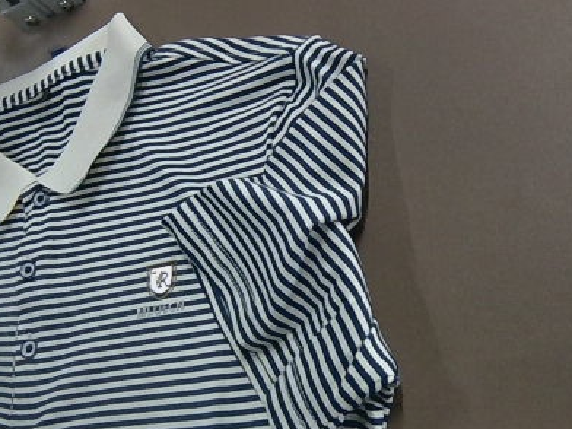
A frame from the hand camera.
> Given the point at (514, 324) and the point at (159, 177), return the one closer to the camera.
I'd say the point at (514, 324).
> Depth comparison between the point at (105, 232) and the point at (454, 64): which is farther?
The point at (105, 232) is further away.
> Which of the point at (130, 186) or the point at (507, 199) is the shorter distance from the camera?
the point at (507, 199)
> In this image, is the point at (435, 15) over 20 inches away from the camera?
No.
